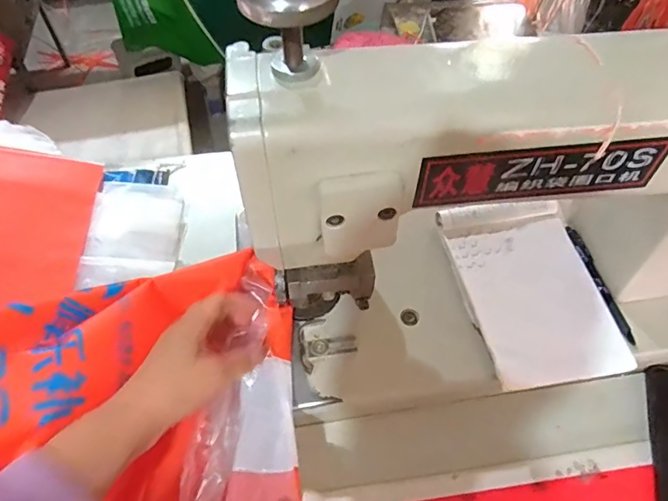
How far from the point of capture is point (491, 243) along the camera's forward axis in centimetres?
50.0

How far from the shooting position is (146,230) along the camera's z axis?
56.0 cm

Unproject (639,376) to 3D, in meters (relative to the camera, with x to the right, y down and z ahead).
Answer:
(0.300, 0.123, 0.468)

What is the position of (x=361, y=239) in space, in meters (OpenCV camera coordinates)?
(0.018, -0.007, 0.321)

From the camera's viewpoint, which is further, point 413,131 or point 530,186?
point 530,186

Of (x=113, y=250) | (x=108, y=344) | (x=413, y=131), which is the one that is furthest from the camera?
(x=113, y=250)

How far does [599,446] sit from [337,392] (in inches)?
9.68

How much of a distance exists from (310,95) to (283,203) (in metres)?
0.068

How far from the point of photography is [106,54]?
1.956 m

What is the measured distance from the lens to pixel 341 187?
0.290 meters

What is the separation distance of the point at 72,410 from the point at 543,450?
393 mm

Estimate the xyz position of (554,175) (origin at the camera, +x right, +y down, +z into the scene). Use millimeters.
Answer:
(145, -49, 312)

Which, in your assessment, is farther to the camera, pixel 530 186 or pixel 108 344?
pixel 108 344

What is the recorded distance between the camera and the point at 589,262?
1.573 feet

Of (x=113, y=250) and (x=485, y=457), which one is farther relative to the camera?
(x=113, y=250)

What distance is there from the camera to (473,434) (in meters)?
0.437

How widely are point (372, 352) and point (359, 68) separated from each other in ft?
0.827

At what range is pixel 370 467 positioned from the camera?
42.8cm

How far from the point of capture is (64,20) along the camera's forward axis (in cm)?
192.8

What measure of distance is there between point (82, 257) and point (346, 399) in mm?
325

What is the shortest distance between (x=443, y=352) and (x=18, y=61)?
5.211ft

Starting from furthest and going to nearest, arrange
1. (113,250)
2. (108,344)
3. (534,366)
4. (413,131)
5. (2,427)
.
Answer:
(113,250)
(534,366)
(108,344)
(2,427)
(413,131)

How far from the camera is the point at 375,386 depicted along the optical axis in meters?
0.425
